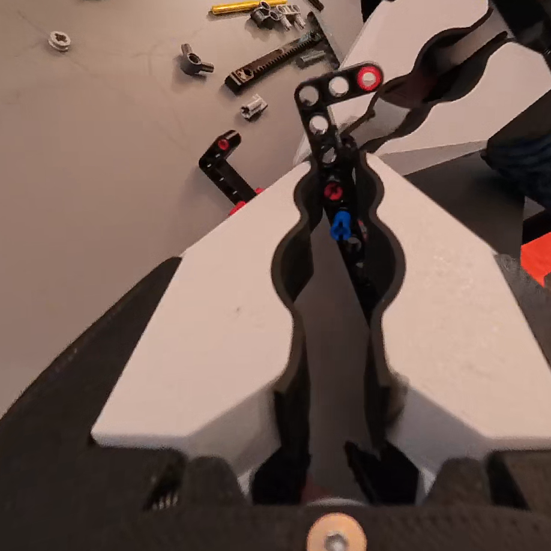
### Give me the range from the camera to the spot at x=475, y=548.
Approx. 5.1 centimeters.

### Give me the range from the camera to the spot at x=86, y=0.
Approx. 21.6 centimeters.

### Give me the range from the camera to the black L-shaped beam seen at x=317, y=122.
Approx. 12.1 centimeters.

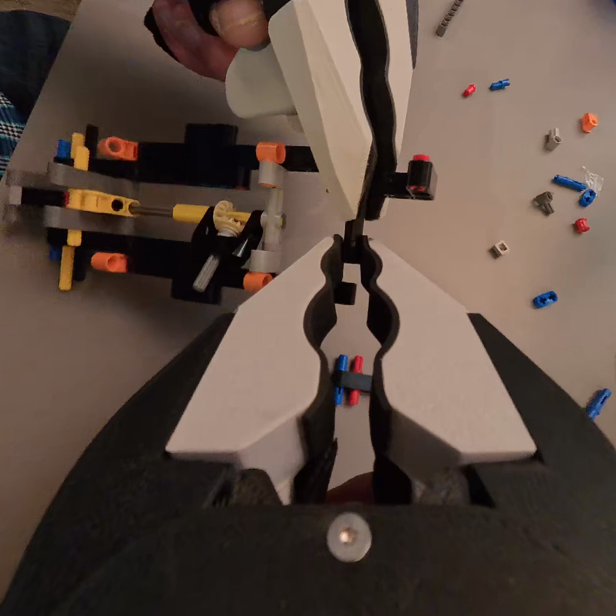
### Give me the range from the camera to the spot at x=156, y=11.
Approx. 16.1 centimeters.

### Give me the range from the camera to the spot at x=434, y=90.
Approx. 25.9 centimeters.

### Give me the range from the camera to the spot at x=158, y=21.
Approx. 16.3 centimeters.

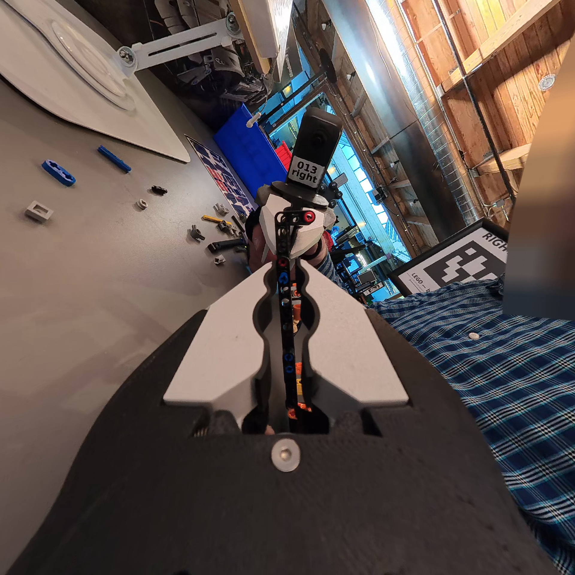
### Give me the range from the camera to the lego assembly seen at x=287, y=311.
Approx. 13.8 centimeters.

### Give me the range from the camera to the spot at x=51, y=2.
Approx. 23.8 centimeters.

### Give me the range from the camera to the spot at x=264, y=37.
Approx. 26.6 centimeters.

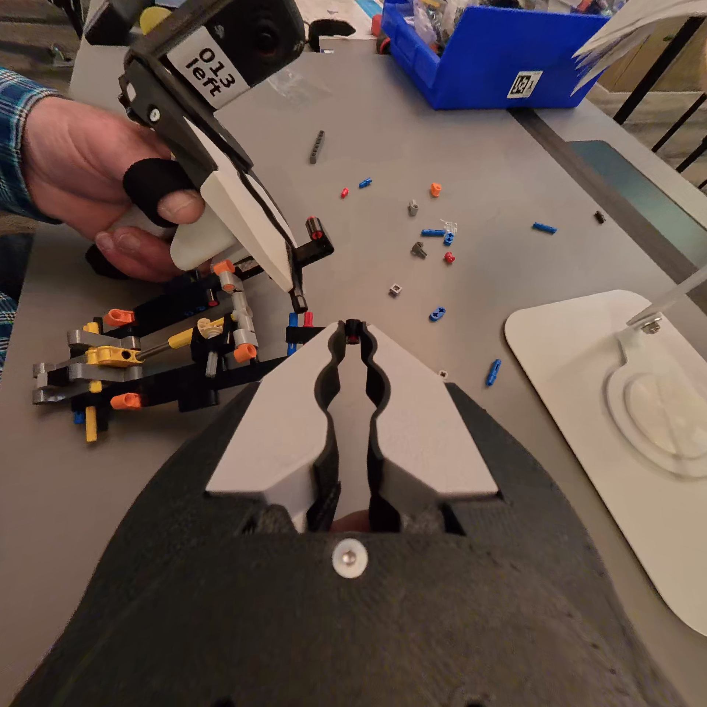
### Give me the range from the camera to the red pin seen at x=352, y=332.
Approx. 14.4 centimeters.

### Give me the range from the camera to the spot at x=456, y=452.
Approx. 7.2 centimeters.

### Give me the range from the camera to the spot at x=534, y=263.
Approx. 29.8 centimeters.

